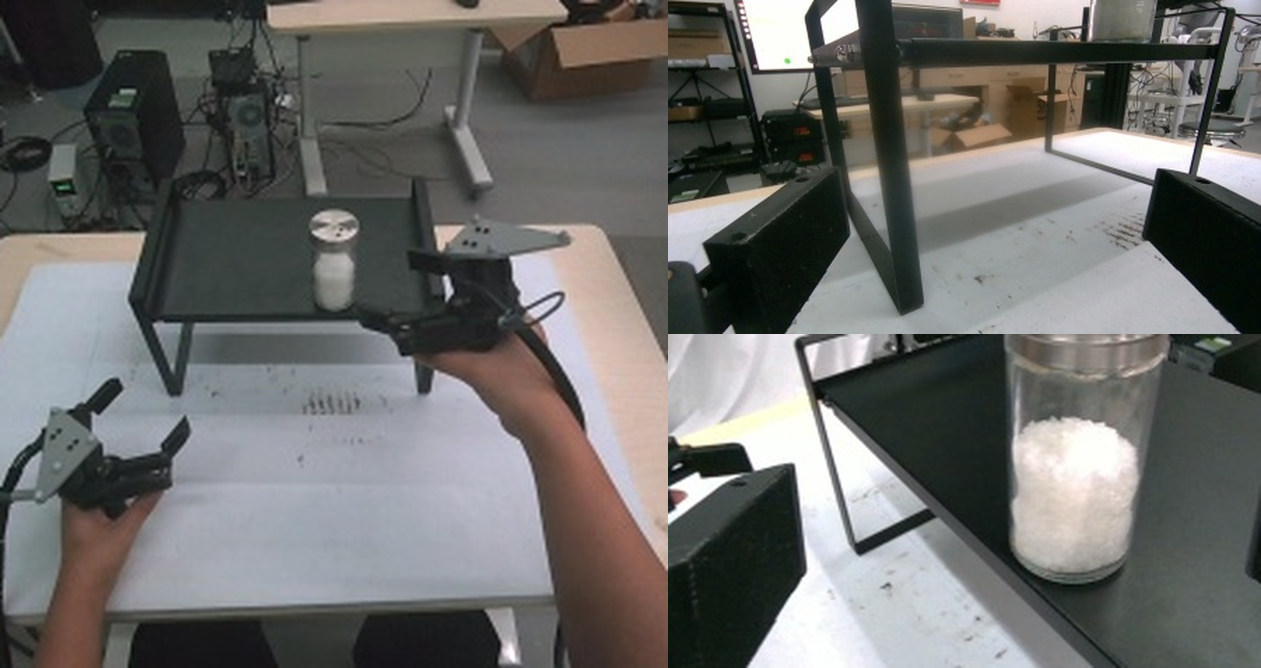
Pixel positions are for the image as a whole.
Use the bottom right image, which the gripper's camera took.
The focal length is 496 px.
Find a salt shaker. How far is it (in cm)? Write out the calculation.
Pixel: (1082, 427)
Endpoints: (1012, 427), (1150, 427)
Size in the image = 1150 - 1012 = 138 px
Actual size ≈ 4.3 cm
Depth = focal length * actual size / size in the image = 496 * 4.3 / 138 = 15.5 cm
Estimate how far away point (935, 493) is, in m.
0.233
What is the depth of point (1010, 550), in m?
0.199
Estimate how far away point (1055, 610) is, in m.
0.175
